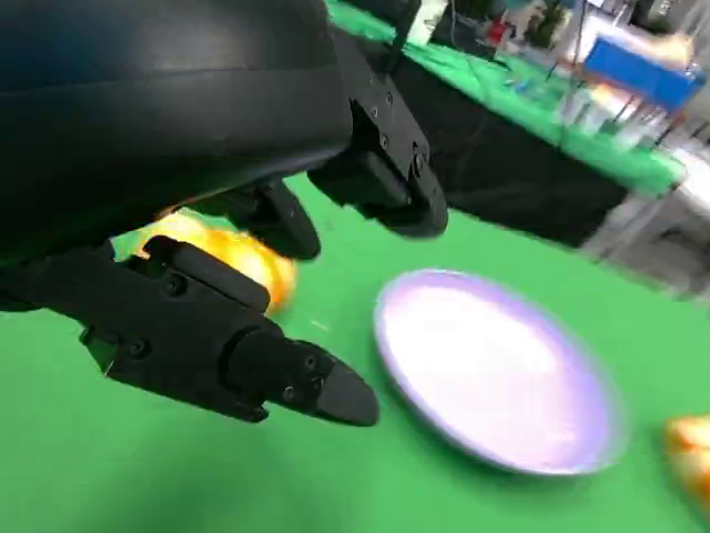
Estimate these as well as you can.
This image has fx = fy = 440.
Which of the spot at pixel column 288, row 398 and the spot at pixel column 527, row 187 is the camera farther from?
The spot at pixel column 527, row 187
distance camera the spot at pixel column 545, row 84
42 inches
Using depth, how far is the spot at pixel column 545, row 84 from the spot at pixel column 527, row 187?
13 inches
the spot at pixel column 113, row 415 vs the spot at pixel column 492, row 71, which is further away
The spot at pixel column 492, row 71
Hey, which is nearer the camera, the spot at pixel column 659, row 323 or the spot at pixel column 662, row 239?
The spot at pixel column 659, row 323
